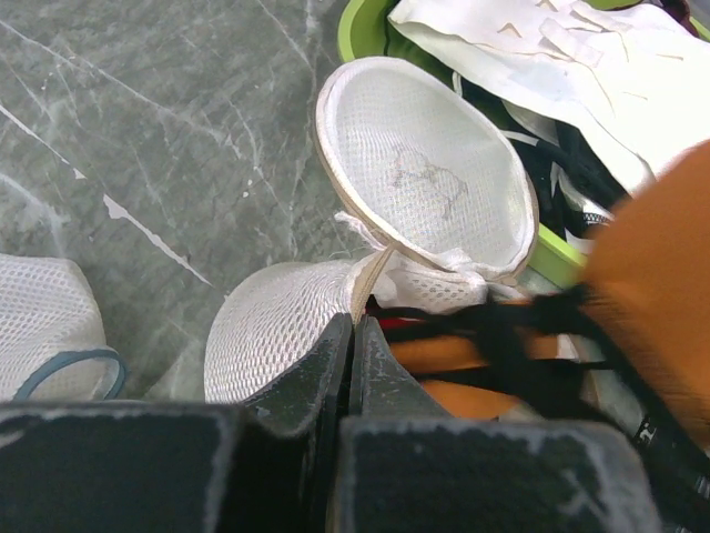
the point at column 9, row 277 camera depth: 27.7 cm
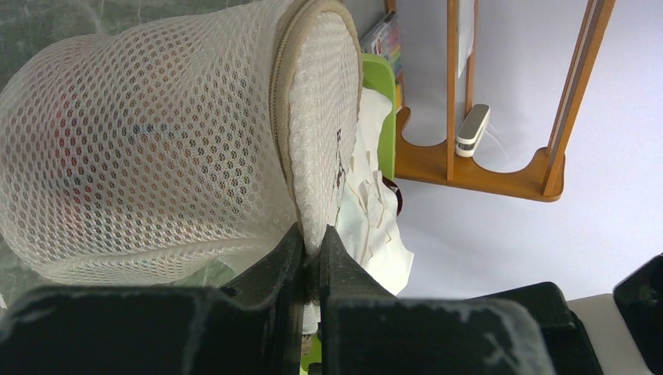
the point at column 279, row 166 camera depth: 12.6 cm
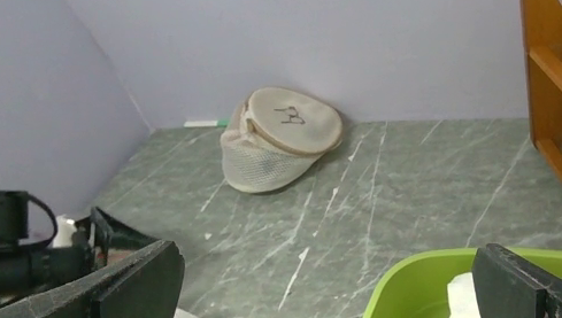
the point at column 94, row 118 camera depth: 103.0 cm
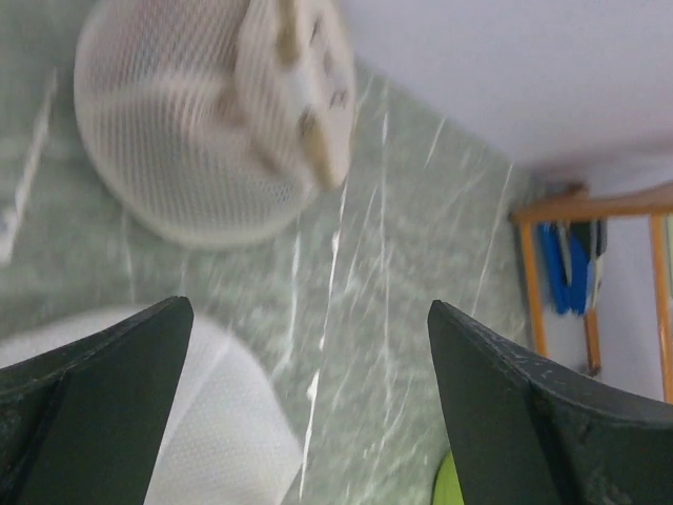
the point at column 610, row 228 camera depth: 73.5 cm
